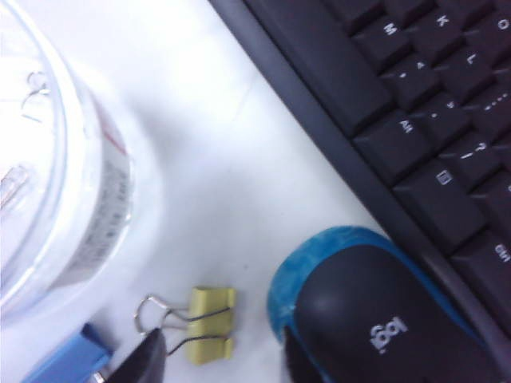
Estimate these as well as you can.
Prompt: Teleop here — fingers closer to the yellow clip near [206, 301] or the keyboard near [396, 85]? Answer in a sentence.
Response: Weighing the yellow clip near [206, 301] against the keyboard, the one closer to the hand is the yellow clip.

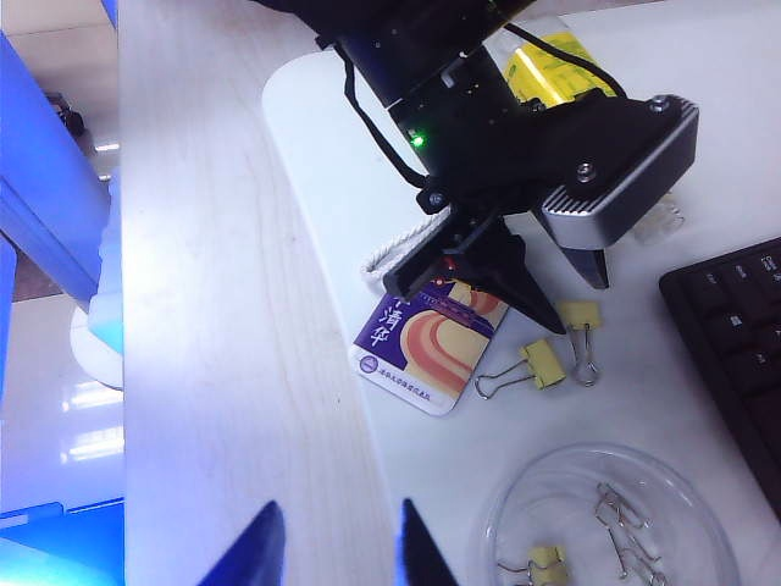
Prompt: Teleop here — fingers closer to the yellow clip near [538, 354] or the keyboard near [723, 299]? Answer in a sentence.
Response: Weighing the yellow clip near [538, 354] against the keyboard, the one closer to the hand is the yellow clip.

